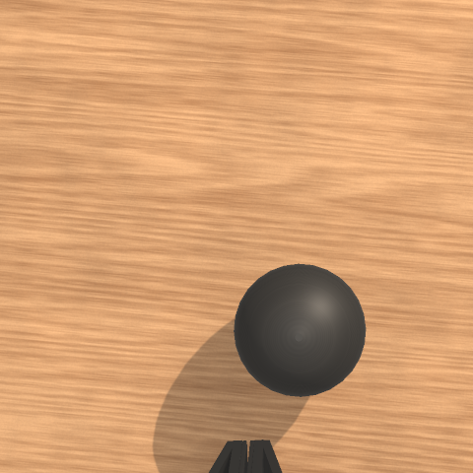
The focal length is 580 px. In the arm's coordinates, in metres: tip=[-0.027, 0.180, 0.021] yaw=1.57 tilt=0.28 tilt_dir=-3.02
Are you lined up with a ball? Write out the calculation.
Ball: at (300, 330)
Where the gripper would land: (272, 387)
Error right in the picture ≈ 0.011 m
Error up in the picture ≈ 0.024 m
Picture right, in the arm's axes = (cos(yaw), sin(yaw)) = (cos(1.57), sin(1.57)) = (0.001, 1.000)
Picture up, in the arm's axes = (-sin(yaw), cos(yaw)) = (-1.000, 0.001)
Move = error right × picture right + error up × picture up = 0.011 × (0.001, 1.000) + 0.024 × (-1.000, 0.001) = (-0.024, 0.011) m
New position = tip + move = (-0.027, 0.180) + (-0.024, 0.011) = (-0.051, 0.191) m
Distance to move = √((-0.024)² + 0.011²) = 0.026 m
Lined up (within 0.02 m)? 0.026 ≥ 0.02, so no
